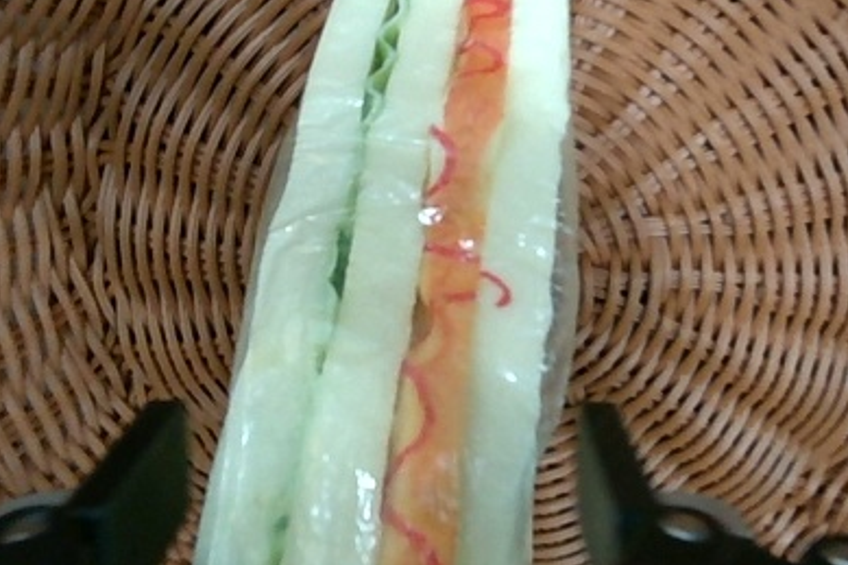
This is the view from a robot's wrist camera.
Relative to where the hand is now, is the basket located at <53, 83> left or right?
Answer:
That's left.
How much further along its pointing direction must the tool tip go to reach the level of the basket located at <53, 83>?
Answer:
Something like 5.8cm.
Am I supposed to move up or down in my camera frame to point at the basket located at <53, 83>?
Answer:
Head up to aim at the basket located at <53, 83>.
